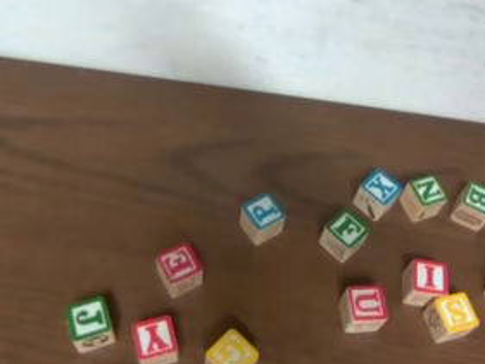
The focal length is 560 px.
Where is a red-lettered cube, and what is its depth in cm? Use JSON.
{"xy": [176, 261], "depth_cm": 46.3}
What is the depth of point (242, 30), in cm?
53.8
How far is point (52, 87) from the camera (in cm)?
58.3
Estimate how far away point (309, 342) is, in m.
0.470
